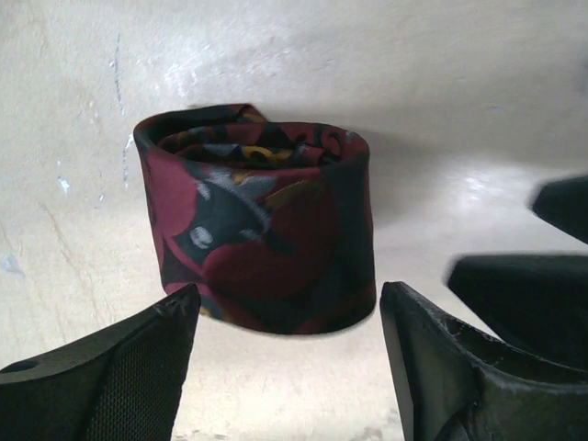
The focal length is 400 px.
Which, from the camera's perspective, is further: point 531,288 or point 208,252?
point 208,252

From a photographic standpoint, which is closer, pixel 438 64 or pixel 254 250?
pixel 254 250

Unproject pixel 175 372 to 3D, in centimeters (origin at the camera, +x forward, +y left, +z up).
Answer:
(12.1, 3.6, -4.6)

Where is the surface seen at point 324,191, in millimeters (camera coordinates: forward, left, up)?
(125, -10, 9)

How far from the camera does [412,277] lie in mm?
199

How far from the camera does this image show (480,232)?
7.11 inches

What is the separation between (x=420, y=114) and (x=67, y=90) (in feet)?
0.562

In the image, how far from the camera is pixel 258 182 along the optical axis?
121 mm

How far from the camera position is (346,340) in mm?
228

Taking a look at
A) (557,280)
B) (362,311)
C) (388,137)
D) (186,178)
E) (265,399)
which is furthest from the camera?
(265,399)

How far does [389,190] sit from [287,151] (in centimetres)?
5.1

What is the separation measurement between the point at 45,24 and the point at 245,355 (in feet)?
0.674

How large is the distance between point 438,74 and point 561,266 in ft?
0.334

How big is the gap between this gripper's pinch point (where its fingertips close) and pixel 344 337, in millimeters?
94

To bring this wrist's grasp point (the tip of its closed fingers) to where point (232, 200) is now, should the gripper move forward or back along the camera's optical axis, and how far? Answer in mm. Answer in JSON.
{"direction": "back", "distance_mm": 22}

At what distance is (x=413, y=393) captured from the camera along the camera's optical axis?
4.52 inches

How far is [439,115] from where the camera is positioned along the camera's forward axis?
0.537 feet

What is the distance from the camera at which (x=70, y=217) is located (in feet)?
0.777

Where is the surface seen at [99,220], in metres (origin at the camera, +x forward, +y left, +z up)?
(0.233, 0.111, 0.000)

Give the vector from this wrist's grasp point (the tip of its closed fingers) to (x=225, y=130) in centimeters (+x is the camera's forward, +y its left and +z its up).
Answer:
(3.1, 3.2, 6.7)

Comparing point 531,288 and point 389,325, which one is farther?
point 389,325

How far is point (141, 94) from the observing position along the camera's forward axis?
193 mm

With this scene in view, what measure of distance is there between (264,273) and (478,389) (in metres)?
0.080

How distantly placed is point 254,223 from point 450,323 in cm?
6.5

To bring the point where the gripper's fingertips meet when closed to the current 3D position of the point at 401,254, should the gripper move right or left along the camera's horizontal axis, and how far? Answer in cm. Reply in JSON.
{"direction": "right", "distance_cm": 5.3}

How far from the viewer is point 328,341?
0.231 metres

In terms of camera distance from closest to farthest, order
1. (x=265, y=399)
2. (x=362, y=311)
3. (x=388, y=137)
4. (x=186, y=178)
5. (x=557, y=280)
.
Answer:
(x=557, y=280) < (x=186, y=178) < (x=362, y=311) < (x=388, y=137) < (x=265, y=399)
